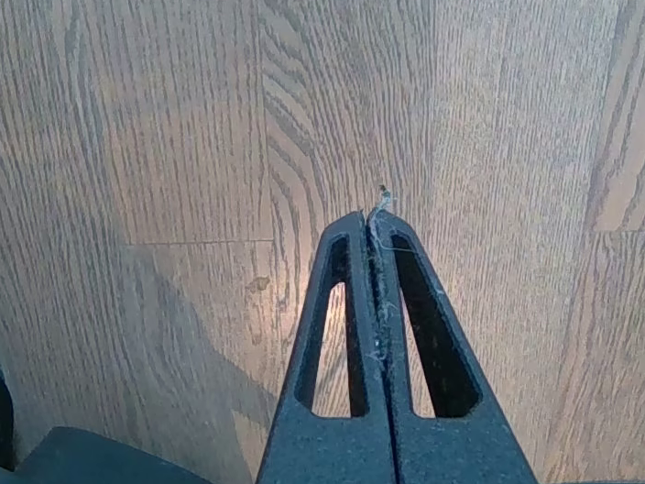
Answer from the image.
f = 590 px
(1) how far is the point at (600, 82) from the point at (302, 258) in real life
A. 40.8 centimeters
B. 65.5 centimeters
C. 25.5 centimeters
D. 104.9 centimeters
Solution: C
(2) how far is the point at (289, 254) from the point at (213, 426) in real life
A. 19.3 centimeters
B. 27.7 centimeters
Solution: A
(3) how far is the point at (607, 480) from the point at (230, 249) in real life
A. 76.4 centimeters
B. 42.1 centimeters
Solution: B
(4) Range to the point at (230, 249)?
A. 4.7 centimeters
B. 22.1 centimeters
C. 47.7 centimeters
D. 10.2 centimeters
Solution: C
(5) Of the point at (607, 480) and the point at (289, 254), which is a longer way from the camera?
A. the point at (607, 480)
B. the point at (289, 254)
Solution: A
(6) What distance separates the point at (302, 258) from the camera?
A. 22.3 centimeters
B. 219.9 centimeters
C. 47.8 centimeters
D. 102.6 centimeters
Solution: C
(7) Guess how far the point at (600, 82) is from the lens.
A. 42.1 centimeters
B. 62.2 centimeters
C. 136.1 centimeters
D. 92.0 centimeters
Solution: A
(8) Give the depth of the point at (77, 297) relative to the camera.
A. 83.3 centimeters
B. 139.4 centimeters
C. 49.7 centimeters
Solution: C
